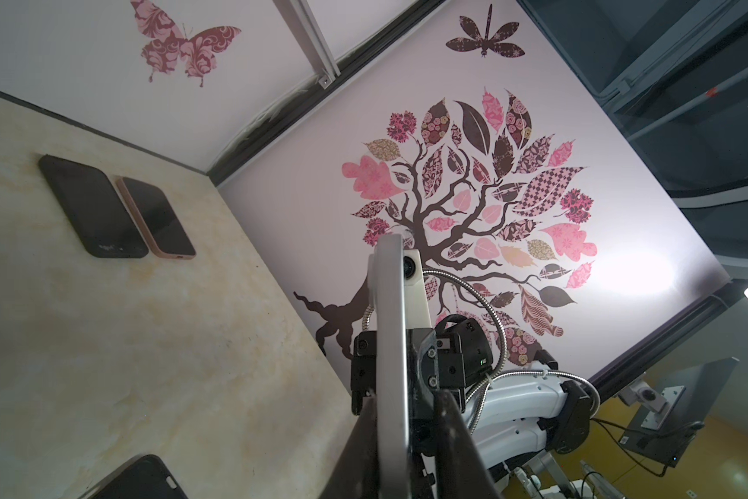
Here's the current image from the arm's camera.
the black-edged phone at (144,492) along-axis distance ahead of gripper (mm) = 87
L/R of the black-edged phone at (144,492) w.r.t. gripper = left
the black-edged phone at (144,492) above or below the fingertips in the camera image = below
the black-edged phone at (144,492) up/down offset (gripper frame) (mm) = 222 down
